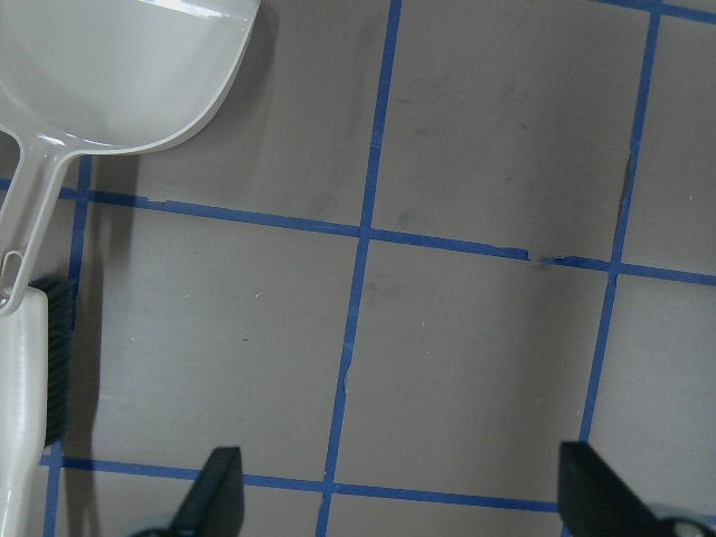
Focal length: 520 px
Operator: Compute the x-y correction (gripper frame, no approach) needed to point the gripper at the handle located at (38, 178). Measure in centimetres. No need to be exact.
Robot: The gripper should go 25 centimetres to the left and 10 centimetres up.
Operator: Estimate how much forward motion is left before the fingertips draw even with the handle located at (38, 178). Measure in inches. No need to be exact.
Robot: That'd be 9 inches.
